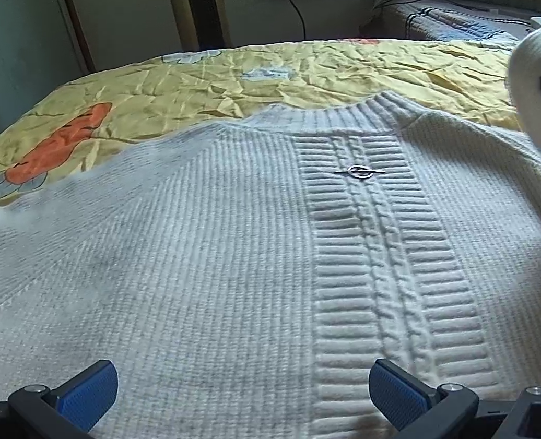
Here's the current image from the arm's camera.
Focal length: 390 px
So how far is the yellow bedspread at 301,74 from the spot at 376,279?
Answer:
371 millimeters
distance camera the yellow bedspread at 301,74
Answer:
504 millimeters
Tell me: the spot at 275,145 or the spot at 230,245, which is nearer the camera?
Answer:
The spot at 230,245
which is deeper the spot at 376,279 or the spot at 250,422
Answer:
The spot at 376,279
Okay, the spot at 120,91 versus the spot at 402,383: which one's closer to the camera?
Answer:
The spot at 402,383
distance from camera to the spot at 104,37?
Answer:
1406 millimeters
